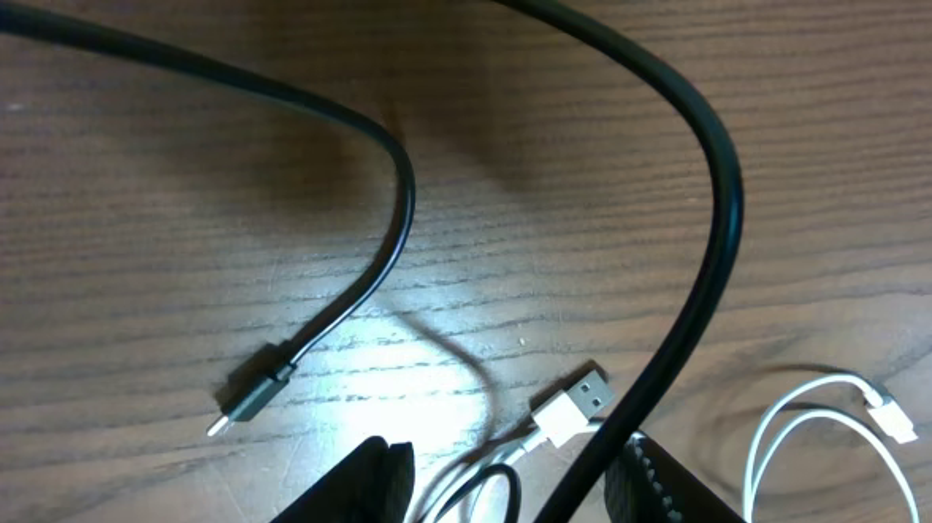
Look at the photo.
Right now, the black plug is 85 mm from the gripper tips.
